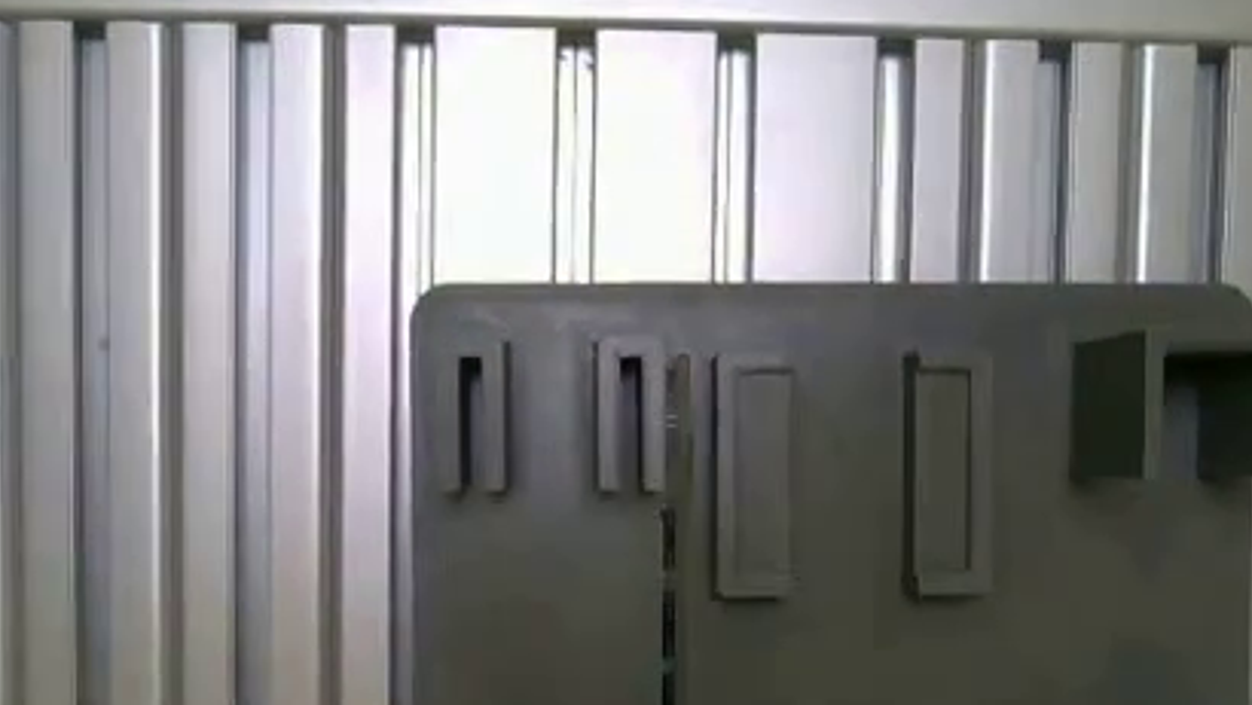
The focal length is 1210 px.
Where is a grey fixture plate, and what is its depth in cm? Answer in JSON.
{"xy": [917, 593], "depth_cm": 28.8}
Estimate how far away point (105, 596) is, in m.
0.30
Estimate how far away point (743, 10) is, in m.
0.29
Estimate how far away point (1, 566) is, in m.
0.30
